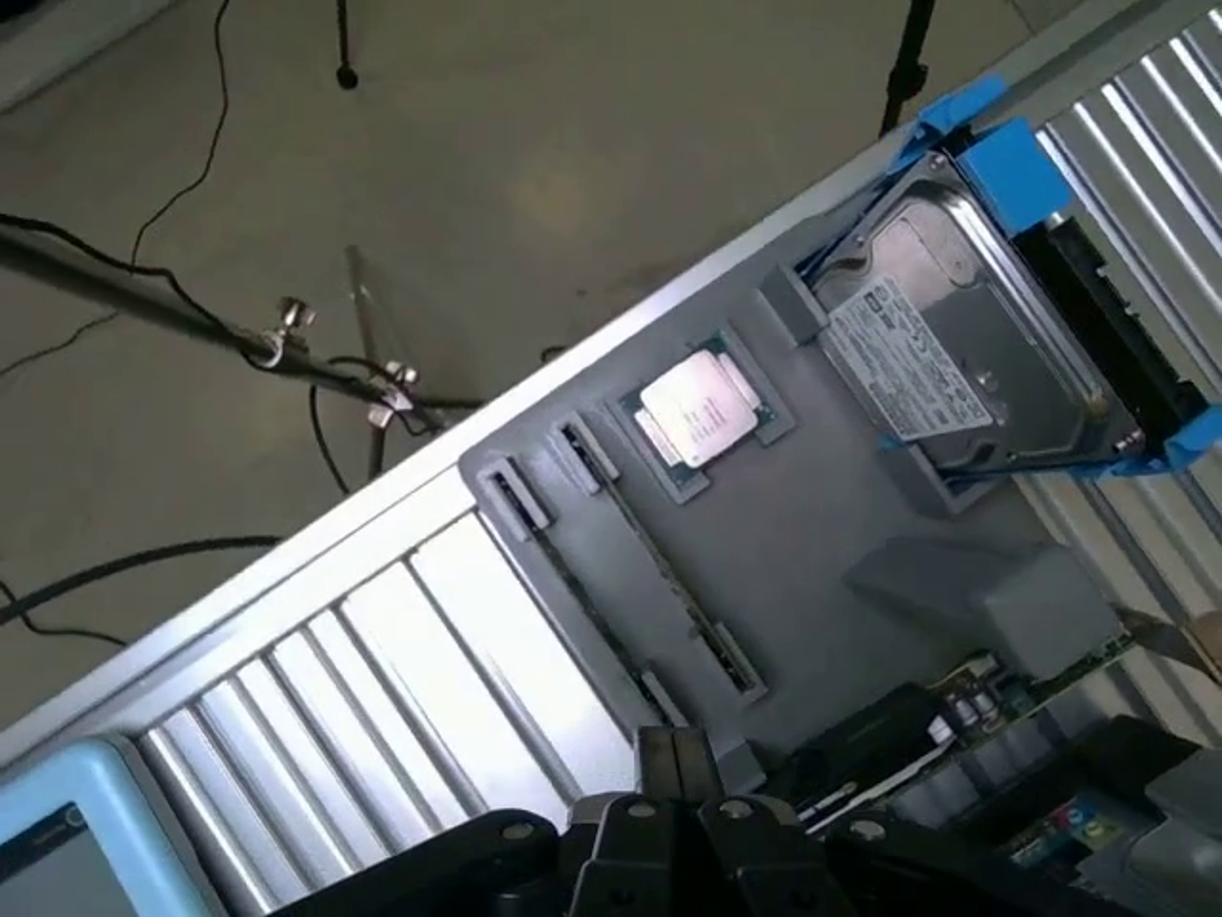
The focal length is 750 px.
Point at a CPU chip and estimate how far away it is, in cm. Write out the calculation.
Position in the image: (699, 404)
Endpoints: (652, 443), (742, 378)
Size in pixels = √((742 − 652)² + (443 − 378)²) = 111 px
Real size ≈ 4.9 cm
Distance from the camera = focal length × real size / size in pixels = 750 × 4.9 / 111 = 33.1 cm
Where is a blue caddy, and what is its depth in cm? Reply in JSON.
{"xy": [1016, 176], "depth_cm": 19.2}
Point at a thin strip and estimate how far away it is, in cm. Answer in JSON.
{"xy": [659, 558], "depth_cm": 32.3}
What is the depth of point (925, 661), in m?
0.336
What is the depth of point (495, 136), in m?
1.254
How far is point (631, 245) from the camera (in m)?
1.240
